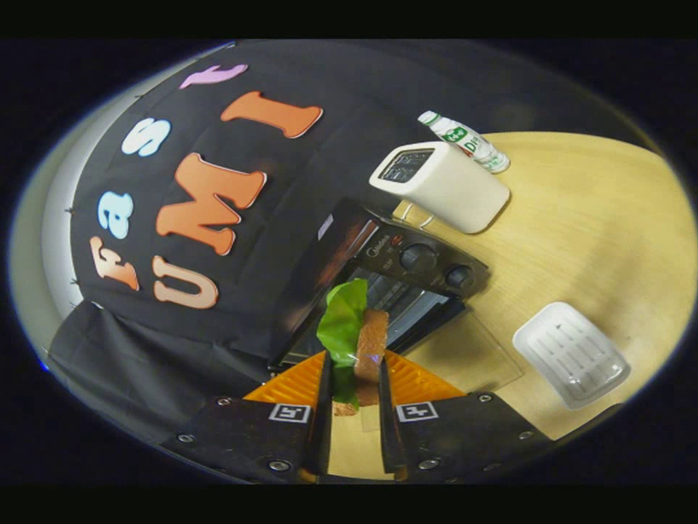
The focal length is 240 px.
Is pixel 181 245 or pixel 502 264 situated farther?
pixel 181 245

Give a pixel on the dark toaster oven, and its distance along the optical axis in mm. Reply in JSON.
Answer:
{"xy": [392, 269], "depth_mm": 253}

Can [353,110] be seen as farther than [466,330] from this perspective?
Yes

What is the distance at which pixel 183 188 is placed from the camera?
52.7 cm

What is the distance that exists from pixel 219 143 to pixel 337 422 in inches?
32.51

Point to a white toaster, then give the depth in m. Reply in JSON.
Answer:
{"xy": [441, 185], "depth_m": 0.299}

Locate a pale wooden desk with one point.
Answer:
[595,218]

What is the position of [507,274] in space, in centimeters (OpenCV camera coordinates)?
(21.2, 1.6, 26.8)

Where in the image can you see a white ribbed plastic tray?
[571,354]

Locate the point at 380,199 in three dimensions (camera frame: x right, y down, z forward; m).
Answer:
(0.089, -0.203, 0.651)

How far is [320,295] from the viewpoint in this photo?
264 millimetres

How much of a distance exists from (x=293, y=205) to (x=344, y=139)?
24.9 cm

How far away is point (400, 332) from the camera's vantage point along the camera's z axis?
1.131ft

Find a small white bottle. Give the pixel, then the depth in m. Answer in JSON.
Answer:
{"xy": [464, 140], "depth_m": 0.337}

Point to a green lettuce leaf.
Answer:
(342, 320)

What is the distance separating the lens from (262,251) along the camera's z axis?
68.1 cm

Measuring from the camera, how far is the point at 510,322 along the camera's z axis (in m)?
0.233

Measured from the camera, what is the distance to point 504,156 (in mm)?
327

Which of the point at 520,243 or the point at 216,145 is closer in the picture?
the point at 520,243

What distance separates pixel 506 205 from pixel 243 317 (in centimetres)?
88.2

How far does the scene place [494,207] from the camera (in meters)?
0.321

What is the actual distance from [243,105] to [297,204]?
368mm

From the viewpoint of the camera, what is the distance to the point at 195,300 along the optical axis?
72.9 cm
